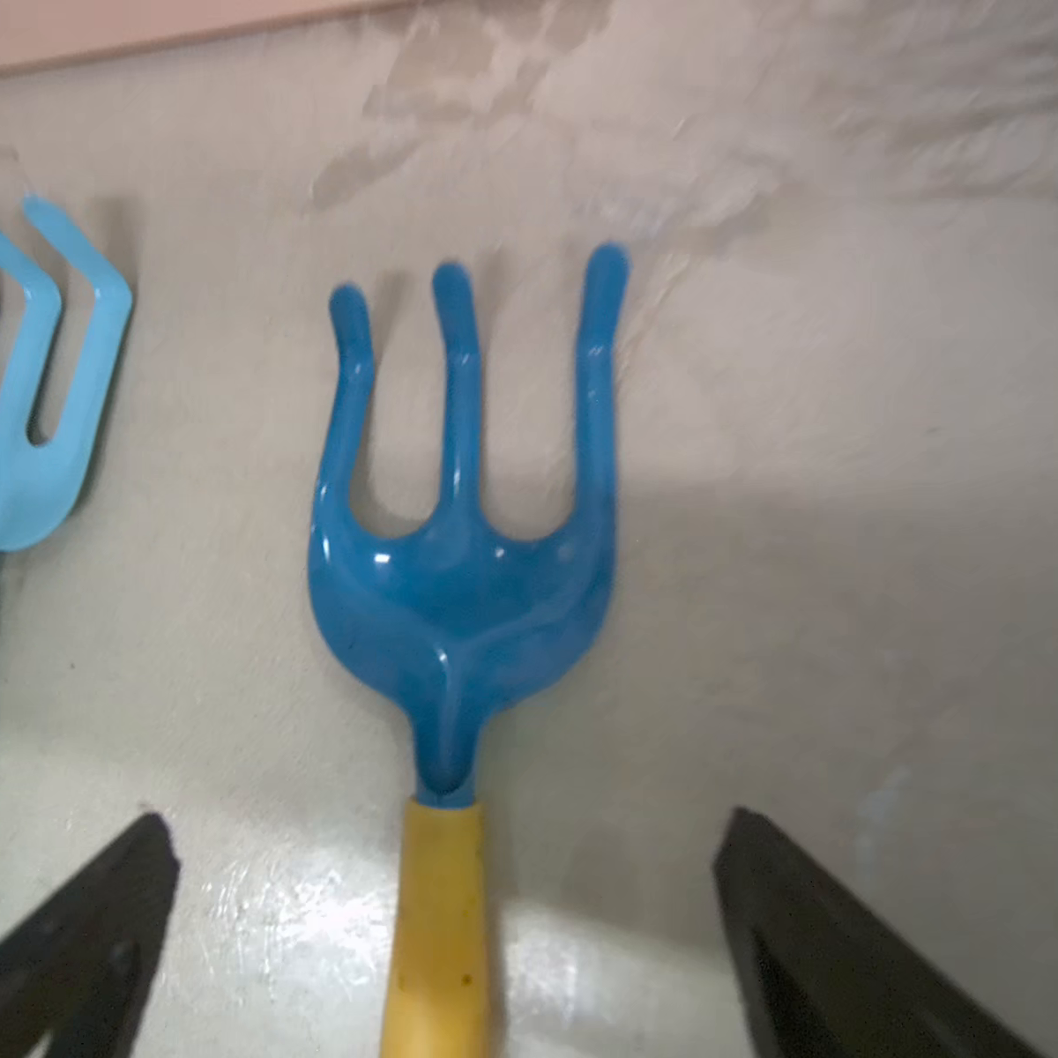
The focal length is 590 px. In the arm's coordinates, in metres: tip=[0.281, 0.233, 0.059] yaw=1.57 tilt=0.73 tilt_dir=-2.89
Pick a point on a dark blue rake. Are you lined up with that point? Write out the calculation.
Dark blue rake: at (461, 586)
Going straight down, the gripper lands at: (489, 819)
Offset right in the picture ≈ -0.007 m
Offset up in the picture ≈ 0.047 m
Picture right, in the arm's axes = (cos(yaw), sin(yaw)) = (cos(1.57), sin(1.57)) = (0.001, 1.000)
Picture up, in the arm's axes = (-sin(yaw), cos(yaw)) = (-1.000, 0.001)
Move = offset right · picture right + offset up · picture up = -0.007 · (0.001, 1.000) + 0.047 · (-1.000, 0.001) = (-0.047, -0.007) m
Goal = tip + move = (0.281, 0.233) + (-0.047, -0.007) = (0.234, 0.226) m
Length of the move = √((-0.047)² + (-0.007)²) = 0.048 m
Lined up (within 0.02 m)? 0.048 ≥ 0.02, so no
